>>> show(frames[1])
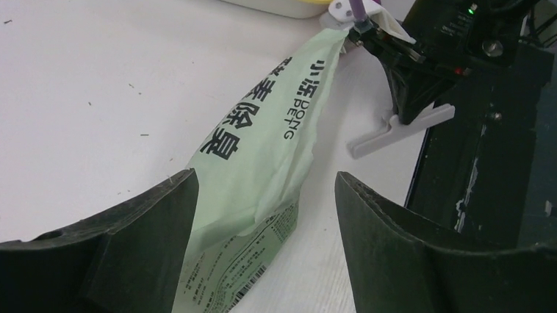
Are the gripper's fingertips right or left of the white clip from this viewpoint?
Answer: left
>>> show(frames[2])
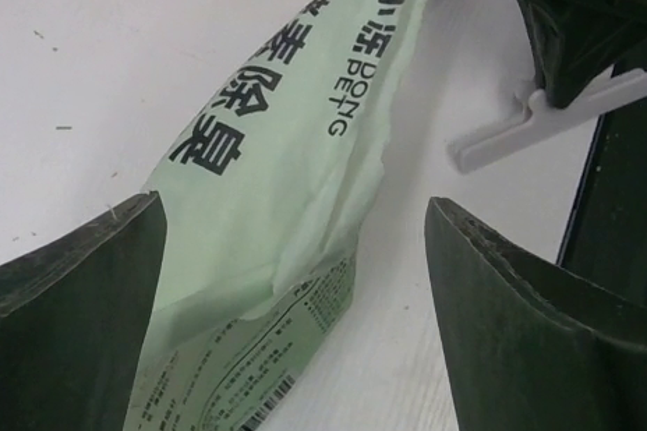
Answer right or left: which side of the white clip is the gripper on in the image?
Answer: left
